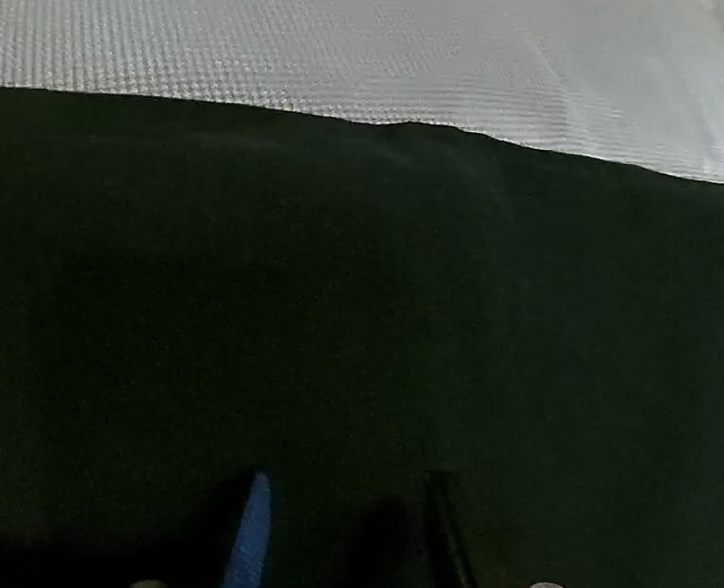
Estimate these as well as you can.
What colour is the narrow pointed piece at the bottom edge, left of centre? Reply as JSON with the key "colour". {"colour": "blue"}
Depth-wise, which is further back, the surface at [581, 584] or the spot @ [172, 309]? The surface at [581, 584].
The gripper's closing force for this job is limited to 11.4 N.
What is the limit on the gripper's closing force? The closing force is limited to 11.4 N.
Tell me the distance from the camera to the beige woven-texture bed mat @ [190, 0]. 187 mm.
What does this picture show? It shows a dark cloth-like surface next to a pale textured fabric, with gripper tips poking in from below.
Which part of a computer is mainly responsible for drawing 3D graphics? The graphics processor (GPU)
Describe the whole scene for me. A very dark cloth-like surface fills most of the view, with a pale, textured fabric running across the top. The tips of a gripper, one blue and one dark, reach in from the bottom edge. The lighting is dim and no other separate objects stand out.
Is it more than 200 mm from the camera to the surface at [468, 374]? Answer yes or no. No.
